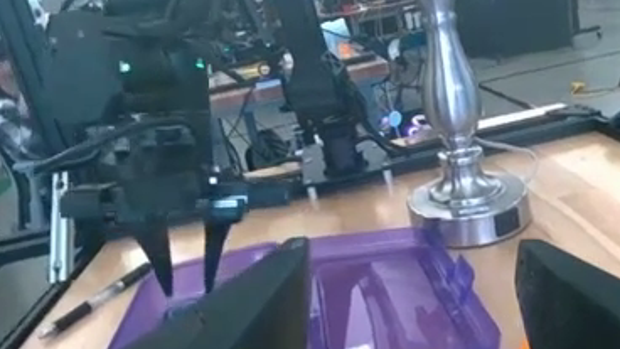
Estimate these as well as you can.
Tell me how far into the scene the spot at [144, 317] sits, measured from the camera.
20.0 inches
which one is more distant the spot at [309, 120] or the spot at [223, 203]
the spot at [309, 120]
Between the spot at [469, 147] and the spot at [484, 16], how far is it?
176.1 inches
